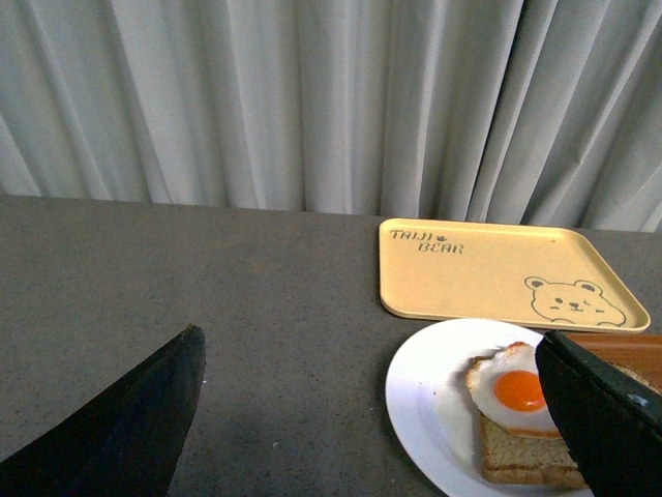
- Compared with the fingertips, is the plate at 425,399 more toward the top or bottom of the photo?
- bottom
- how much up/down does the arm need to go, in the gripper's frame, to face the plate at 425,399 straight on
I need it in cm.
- 23 cm down
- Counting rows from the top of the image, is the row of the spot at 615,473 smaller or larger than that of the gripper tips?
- larger
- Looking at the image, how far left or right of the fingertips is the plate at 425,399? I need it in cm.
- 8 cm to the right
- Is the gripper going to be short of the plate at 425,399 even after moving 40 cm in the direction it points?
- nope
